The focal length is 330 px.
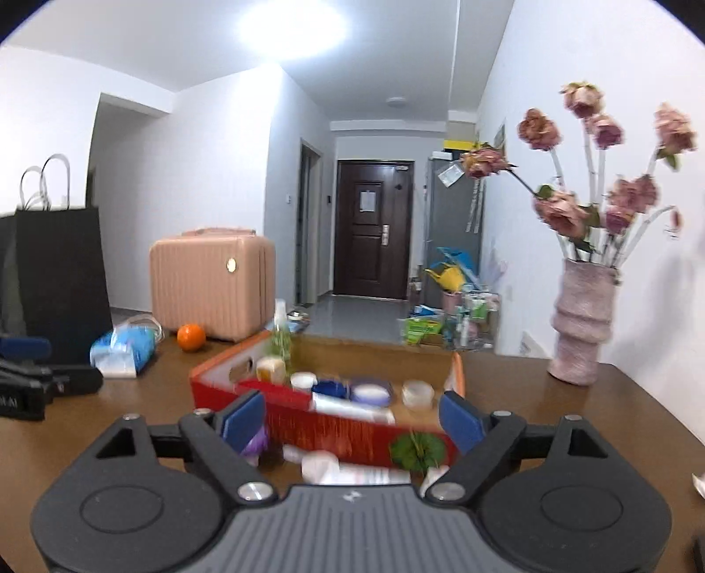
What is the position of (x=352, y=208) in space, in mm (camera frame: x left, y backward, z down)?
(23, -4767, -1658)

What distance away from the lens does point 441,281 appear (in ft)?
8.990

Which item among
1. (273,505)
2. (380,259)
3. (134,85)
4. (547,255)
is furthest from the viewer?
(380,259)

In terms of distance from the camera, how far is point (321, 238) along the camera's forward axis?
14.704 ft

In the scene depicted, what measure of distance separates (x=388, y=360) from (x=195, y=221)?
308.2cm

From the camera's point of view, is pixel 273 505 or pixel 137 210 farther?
pixel 137 210

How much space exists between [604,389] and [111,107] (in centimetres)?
480.2

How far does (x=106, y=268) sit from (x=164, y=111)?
208.7 cm

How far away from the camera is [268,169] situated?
8.987 ft

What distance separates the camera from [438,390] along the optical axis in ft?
1.698

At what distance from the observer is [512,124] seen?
5.386 ft

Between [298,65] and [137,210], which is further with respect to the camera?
[137,210]

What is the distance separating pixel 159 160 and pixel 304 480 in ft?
12.518

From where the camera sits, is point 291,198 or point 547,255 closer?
point 547,255

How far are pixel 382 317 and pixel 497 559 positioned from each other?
12.848ft

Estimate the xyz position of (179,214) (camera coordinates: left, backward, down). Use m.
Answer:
(1.809, -2.936, -1.071)

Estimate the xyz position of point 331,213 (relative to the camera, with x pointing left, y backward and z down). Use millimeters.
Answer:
(342, -4777, -1579)

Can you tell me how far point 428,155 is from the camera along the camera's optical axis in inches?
170.35

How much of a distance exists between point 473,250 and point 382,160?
7.918 ft

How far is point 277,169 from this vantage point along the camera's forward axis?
114.60 inches

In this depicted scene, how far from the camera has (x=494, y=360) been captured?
2.189 feet

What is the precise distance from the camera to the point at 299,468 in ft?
1.076

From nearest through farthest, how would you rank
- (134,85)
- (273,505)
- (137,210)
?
(273,505) → (134,85) → (137,210)
